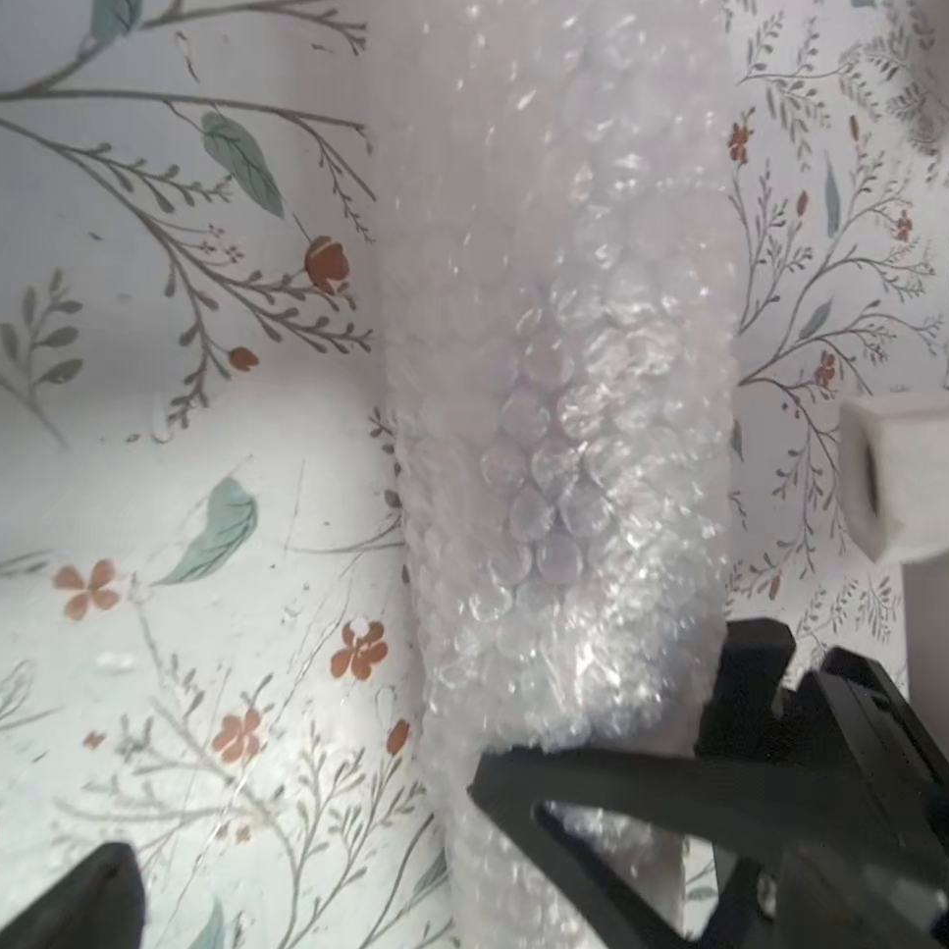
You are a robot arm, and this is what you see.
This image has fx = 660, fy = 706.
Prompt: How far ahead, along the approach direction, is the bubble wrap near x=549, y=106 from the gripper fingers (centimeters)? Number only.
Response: 7.9

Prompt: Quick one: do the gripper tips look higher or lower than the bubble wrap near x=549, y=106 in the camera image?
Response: lower

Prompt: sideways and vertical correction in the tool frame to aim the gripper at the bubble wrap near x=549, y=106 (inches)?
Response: 0.6 to the right and 3.7 up

